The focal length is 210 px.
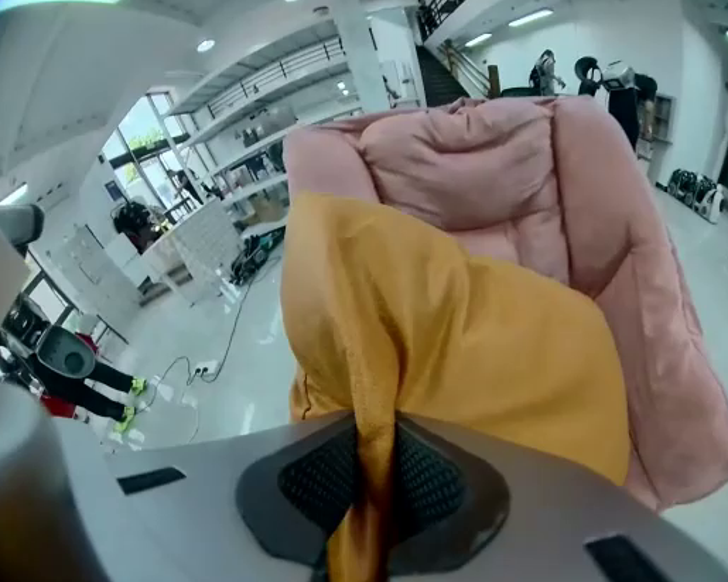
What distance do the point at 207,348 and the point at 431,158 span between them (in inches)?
74.15

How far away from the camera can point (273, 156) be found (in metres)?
2.078

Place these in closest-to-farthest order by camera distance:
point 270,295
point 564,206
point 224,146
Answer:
point 564,206
point 270,295
point 224,146

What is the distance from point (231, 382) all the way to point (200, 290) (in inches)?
55.35

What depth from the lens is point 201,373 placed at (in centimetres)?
128.9

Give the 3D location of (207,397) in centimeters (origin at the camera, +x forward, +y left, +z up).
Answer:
(112.5, 102.4, -66.4)

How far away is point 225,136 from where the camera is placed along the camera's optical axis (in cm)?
205.0

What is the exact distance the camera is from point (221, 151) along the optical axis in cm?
214.7

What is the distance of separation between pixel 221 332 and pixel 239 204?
6.437 ft

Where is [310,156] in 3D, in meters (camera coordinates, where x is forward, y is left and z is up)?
(0.312, 0.087, 0.215)

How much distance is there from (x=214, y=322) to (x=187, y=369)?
452mm

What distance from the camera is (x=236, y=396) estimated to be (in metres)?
1.078

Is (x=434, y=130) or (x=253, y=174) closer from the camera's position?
(x=434, y=130)

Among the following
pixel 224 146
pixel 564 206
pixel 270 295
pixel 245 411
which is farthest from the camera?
pixel 224 146

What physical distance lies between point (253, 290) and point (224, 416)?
1085 mm

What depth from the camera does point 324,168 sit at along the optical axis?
1.010 ft

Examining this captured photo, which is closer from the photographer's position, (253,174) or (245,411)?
(245,411)

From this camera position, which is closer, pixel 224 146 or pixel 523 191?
pixel 523 191

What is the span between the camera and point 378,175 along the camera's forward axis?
33.2 cm

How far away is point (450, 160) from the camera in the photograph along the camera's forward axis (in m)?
0.301

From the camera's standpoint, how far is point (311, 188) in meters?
0.298

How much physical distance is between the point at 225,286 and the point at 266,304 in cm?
82.1

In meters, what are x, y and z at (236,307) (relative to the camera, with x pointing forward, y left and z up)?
(1.705, 1.091, -0.126)
